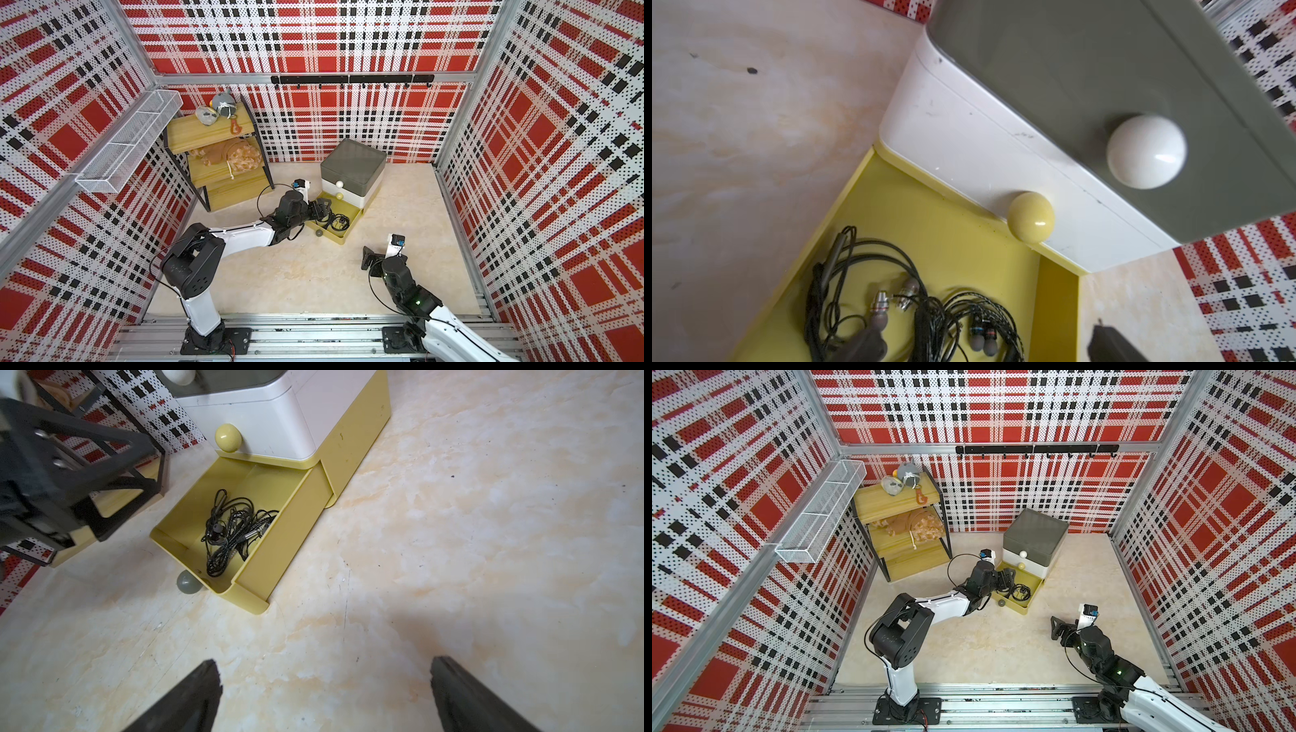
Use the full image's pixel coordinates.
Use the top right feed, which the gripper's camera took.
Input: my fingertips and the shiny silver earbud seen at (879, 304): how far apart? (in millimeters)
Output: Approximately 122mm
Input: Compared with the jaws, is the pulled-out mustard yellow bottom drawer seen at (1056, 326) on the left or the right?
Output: Right
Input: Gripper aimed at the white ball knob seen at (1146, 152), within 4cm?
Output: No
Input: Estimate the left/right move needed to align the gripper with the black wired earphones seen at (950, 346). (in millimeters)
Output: 26mm to the left
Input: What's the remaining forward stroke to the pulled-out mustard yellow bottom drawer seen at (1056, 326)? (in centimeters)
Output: Approximately 9cm
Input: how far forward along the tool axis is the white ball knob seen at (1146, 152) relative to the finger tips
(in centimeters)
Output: Approximately 4cm
